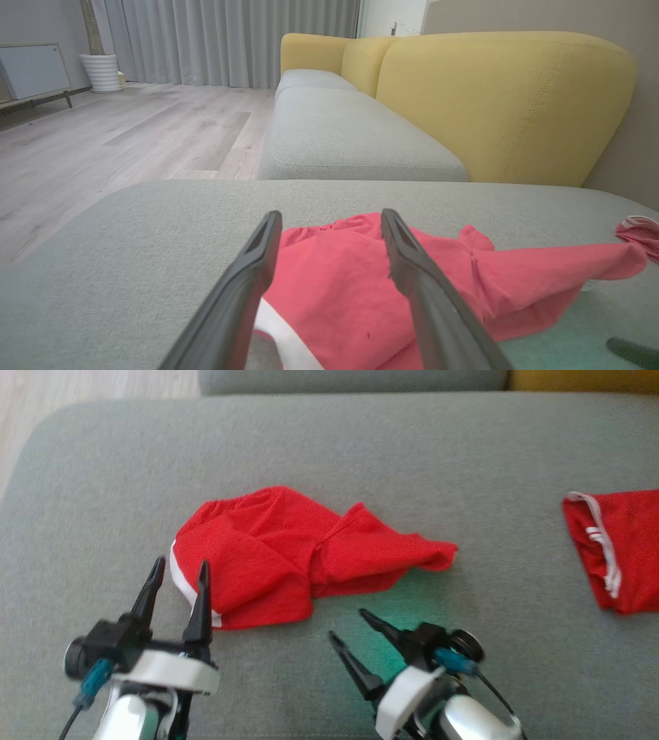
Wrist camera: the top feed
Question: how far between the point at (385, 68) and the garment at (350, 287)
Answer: 1511 millimetres.

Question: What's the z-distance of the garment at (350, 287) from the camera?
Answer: 168 millimetres.

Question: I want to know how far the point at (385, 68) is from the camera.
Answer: 1420 millimetres.

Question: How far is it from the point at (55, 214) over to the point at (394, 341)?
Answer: 1247 millimetres.

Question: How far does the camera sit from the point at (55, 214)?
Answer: 858 millimetres.

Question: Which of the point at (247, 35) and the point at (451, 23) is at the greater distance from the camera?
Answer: The point at (247, 35).

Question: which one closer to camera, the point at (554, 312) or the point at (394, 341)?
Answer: The point at (394, 341).

